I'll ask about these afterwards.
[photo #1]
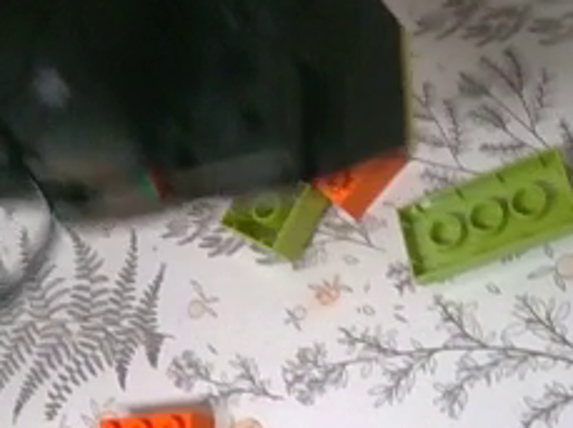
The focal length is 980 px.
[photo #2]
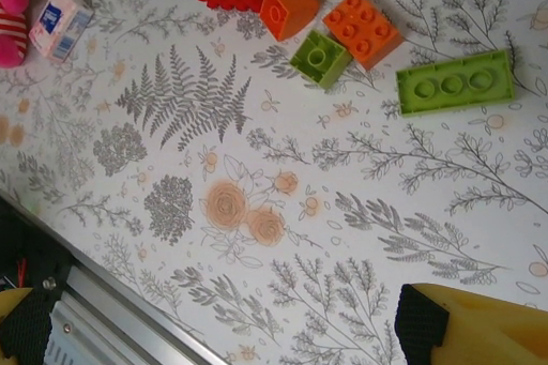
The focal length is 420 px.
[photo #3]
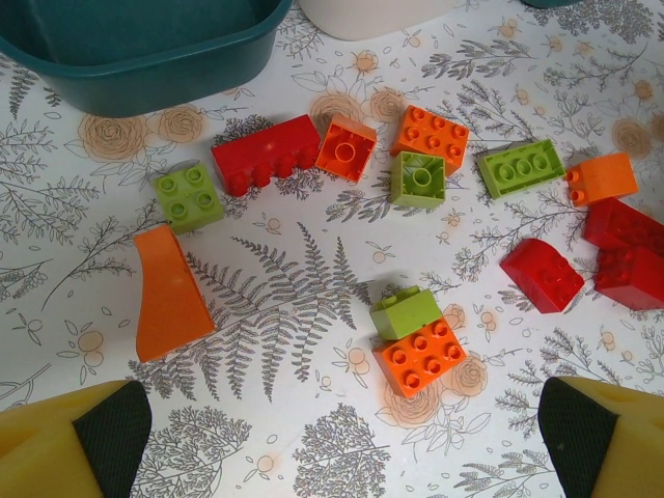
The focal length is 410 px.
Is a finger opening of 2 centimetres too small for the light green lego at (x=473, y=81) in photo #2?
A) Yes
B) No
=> A) Yes
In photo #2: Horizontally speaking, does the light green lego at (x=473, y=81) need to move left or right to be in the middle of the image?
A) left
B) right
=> A) left
